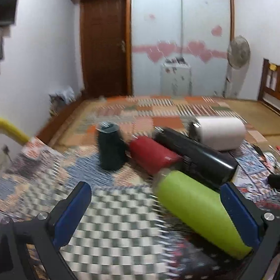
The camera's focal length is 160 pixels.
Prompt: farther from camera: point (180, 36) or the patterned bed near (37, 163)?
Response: Point (180, 36)

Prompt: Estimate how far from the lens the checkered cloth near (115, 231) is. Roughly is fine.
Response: 0.2 m

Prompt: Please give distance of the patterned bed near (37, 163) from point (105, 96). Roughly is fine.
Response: 2.5 m

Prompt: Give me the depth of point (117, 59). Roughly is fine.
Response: 2.5 m

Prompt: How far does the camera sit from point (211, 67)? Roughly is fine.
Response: 1.9 m

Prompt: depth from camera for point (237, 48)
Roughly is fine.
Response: 1.3 m

